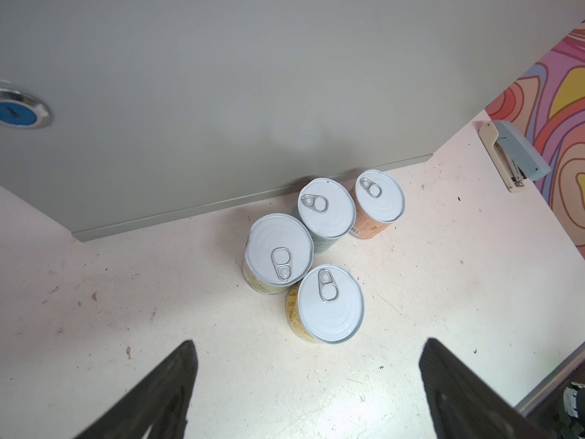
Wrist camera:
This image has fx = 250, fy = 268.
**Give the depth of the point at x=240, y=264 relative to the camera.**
About 30.9 cm

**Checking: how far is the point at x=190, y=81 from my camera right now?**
About 15.9 cm

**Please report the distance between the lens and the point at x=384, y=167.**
About 40.8 cm

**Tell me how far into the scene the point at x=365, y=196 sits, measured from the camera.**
About 31.7 cm

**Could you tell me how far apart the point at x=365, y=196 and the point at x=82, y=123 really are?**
About 27.7 cm

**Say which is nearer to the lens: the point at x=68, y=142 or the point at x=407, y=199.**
The point at x=68, y=142

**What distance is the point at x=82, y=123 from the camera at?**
About 16.1 cm

